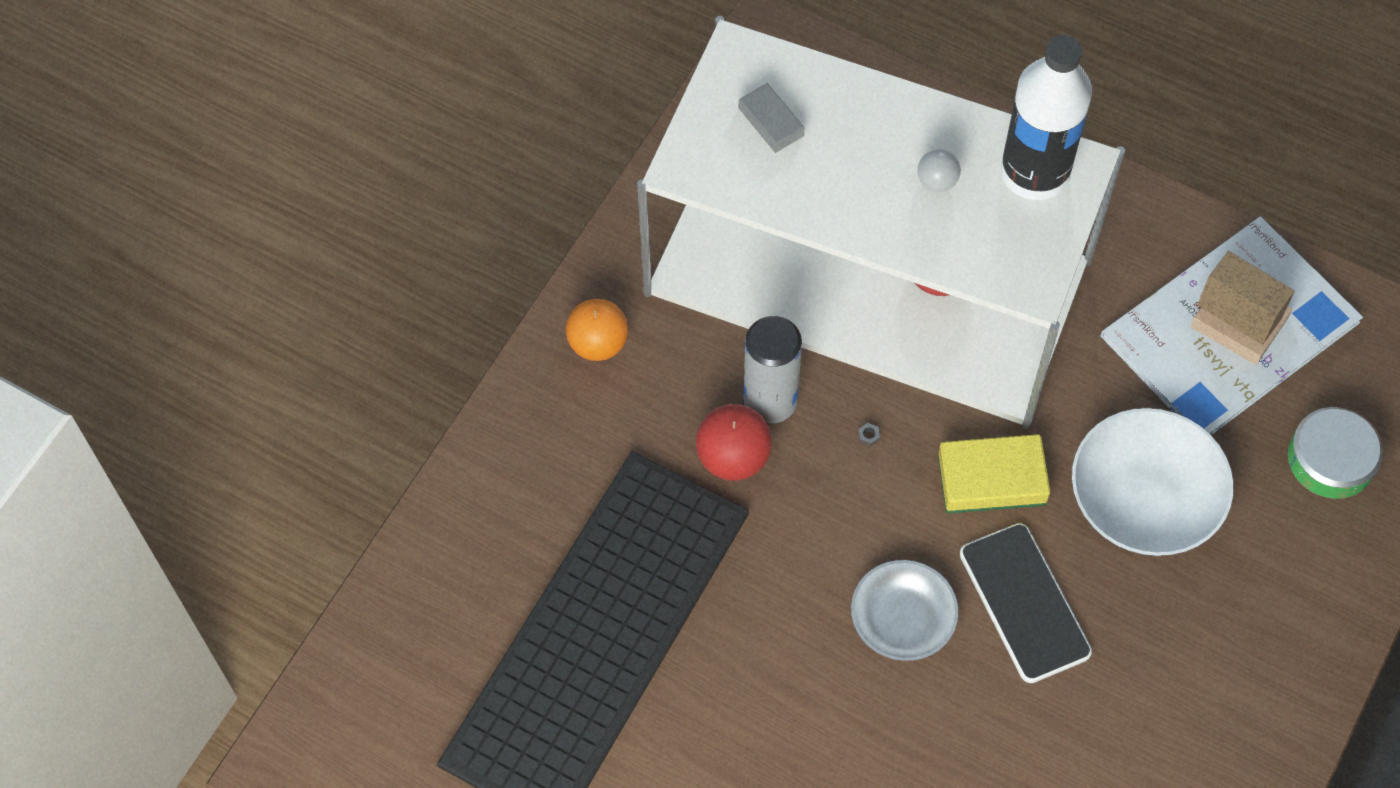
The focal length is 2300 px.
Input: What's the biggest dimension of the sponge seen at [993, 473] (m)? Digits only.
Output: 0.1
Input: Estimate the distance that separates the nut seen at [869, 429] and the bowl seen at [1152, 481]. In m, please. Digits only.
Output: 0.3
Input: how wide is the bowl seen at [1152, 481], more than 0.2 meters?
Output: Nope.
Input: Give the depth of the bowl seen at [1152, 481] relative to the camera. In m, please. Digits only.
Output: 2.2
Input: What's the depth to the sponge seen at [993, 473] (m)? Digits only.
Output: 2.2
